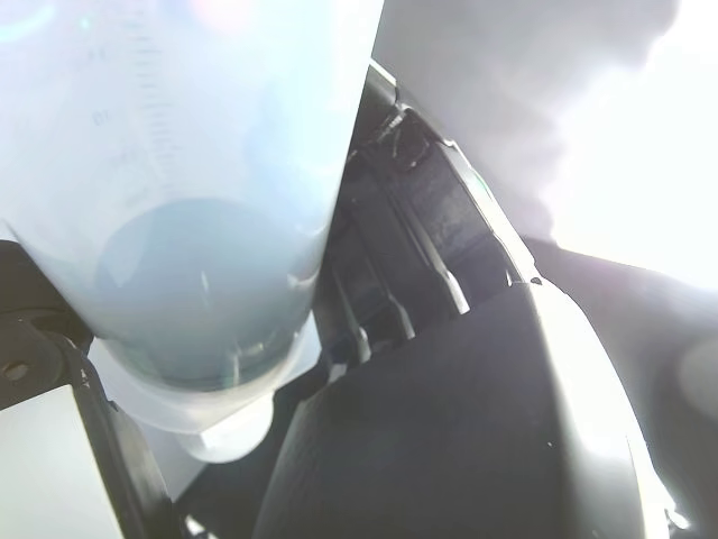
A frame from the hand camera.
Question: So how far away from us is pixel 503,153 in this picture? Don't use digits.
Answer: Forty centimetres

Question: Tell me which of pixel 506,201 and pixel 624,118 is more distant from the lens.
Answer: Pixel 506,201

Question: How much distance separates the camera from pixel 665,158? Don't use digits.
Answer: Thirty-five centimetres

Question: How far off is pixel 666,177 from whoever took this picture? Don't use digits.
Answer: Thirty-six centimetres

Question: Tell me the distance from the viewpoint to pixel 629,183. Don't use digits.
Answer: Thirty-eight centimetres

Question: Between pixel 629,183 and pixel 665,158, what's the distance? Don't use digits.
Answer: Four centimetres

